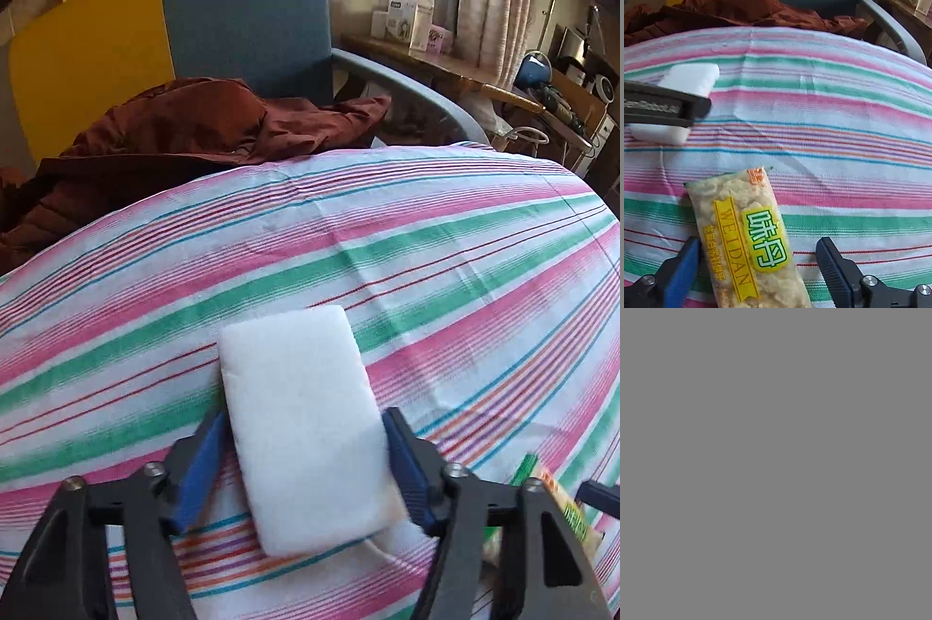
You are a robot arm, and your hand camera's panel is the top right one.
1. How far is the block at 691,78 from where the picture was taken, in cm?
I'd estimate 17.4 centimeters.
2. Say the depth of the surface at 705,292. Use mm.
I'd estimate 97 millimeters.
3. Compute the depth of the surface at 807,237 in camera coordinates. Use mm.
121 millimeters from the camera.
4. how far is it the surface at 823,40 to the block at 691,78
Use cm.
About 19.7 centimeters.
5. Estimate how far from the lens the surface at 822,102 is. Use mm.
The surface at 822,102 sits about 186 millimeters away.
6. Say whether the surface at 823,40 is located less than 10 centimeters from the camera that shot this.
no
